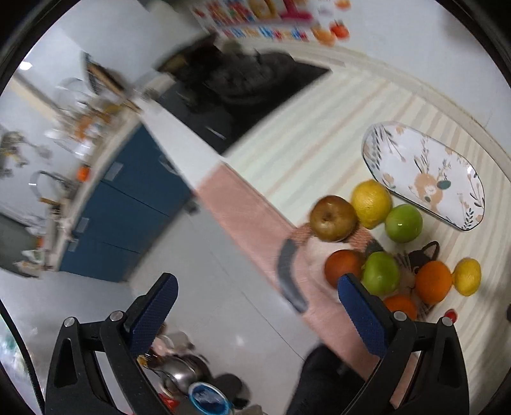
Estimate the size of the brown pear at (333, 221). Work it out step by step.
Real span ≈ 6.3 cm
Edge pixels: (322, 197), (343, 240)
Span in pixels = √((343 - 322)² + (240 - 197)²) = 48 px
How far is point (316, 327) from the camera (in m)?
0.242
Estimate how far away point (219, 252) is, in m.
1.226
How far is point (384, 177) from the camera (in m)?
0.265
